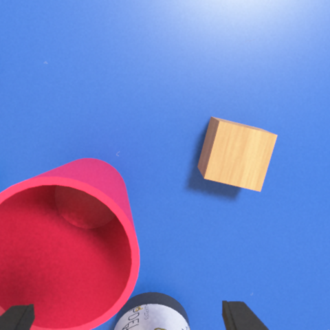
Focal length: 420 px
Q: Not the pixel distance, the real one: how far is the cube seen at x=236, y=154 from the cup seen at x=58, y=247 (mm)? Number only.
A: 107
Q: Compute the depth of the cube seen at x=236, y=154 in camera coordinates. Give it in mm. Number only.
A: 220
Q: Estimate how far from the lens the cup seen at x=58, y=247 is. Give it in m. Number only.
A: 0.224
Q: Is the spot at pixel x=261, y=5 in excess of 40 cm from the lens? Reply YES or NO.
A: NO
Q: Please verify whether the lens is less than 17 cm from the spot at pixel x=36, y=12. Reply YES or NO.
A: NO
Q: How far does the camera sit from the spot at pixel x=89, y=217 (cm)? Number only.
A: 25.2
